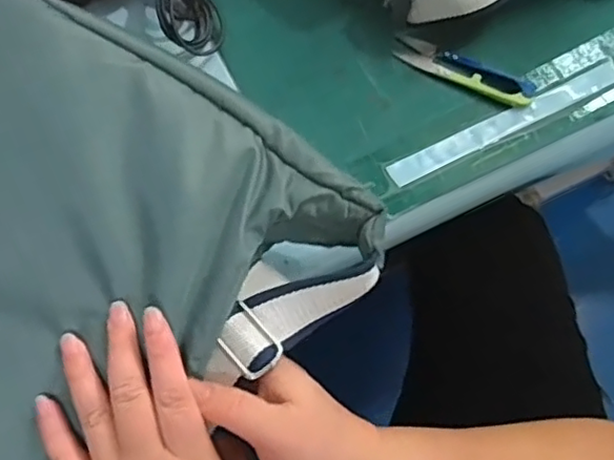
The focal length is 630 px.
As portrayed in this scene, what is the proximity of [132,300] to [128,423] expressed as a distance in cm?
6.7

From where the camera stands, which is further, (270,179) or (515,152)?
(515,152)

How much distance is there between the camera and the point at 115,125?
0.365 m

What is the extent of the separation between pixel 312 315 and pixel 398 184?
0.136 meters

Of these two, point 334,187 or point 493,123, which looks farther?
point 493,123

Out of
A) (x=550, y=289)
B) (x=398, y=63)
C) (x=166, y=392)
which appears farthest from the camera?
(x=550, y=289)

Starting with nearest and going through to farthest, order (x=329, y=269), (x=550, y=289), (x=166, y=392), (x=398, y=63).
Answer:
(x=166, y=392)
(x=329, y=269)
(x=398, y=63)
(x=550, y=289)

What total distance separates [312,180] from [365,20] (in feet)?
0.668

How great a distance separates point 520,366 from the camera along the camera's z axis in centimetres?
62.9

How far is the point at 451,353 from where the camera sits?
0.660 meters

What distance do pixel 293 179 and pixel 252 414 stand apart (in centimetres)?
13.6

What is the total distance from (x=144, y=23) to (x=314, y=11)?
144 mm

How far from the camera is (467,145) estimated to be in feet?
1.583

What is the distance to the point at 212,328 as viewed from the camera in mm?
361

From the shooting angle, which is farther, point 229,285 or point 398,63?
point 398,63

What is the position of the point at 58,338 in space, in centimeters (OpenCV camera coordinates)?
(-14.1, 6.1, 36.1)

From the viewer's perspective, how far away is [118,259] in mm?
360

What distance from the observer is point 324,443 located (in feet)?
1.130

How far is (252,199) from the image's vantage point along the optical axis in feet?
1.209

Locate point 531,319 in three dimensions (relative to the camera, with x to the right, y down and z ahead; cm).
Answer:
(22.0, 8.7, 62.6)

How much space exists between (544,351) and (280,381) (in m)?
0.360

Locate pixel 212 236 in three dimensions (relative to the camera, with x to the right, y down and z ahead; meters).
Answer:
(-0.055, 0.003, 0.364)

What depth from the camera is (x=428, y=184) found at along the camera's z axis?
0.472m
